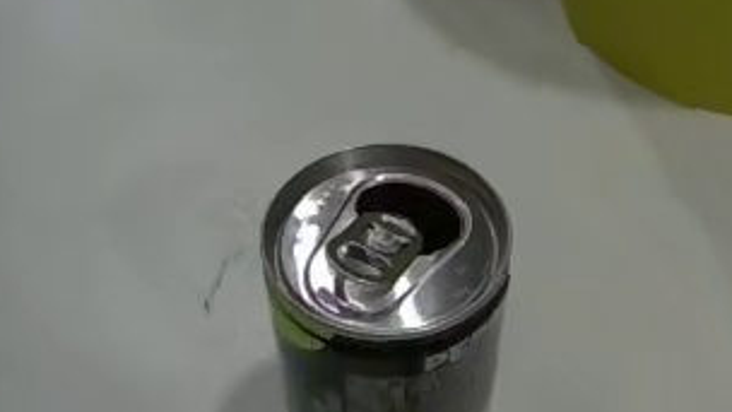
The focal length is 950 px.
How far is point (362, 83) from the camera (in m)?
0.38
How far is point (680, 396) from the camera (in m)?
0.28
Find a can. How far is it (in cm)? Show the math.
Position in the image: (386, 302)
Endpoints: (278, 345), (497, 345)
Size in the image = 497 − 278 = 219 px
Physical size ≈ 4.6 cm
Distance from the camera = focal length × physical size / size in the image = 950 × 4.6 / 219 = 20.0 cm
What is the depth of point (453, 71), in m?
0.38
